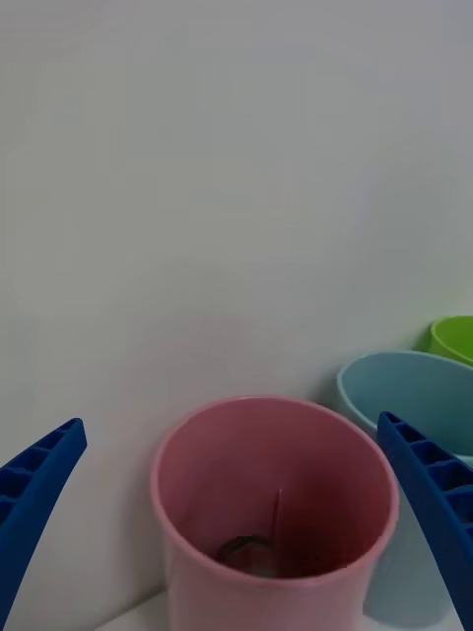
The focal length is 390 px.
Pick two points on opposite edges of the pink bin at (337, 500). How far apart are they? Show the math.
Actual span ≈ 14.5 cm
Edge pixels: (157, 514), (396, 514)
Span in pixels = 396 - 157 = 239 px
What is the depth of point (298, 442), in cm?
33.9
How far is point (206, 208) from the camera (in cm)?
28.0
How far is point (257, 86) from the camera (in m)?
0.272
